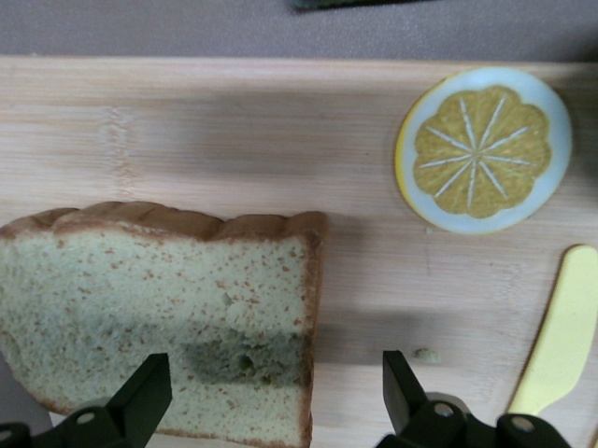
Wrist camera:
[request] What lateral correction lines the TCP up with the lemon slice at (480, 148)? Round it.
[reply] The horizontal offset in the image from the tool tip to the lemon slice at (480, 148) is 7 cm to the right.
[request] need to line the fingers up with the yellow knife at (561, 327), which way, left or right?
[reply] To reach the yellow knife at (561, 327), the hand has to go right.
